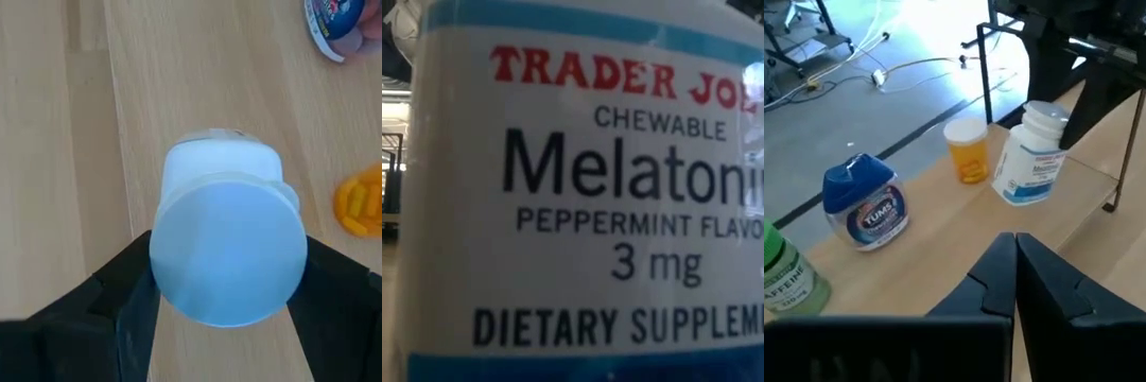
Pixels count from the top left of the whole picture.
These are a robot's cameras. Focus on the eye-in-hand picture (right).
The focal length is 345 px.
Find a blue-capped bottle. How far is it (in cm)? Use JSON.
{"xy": [865, 202], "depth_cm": 28.3}
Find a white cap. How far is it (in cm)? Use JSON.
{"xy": [966, 130], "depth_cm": 36.4}
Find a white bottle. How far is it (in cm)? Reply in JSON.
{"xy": [1031, 159], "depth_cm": 27.9}
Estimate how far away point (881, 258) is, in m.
0.34
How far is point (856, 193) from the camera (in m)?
0.28
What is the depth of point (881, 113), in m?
2.23
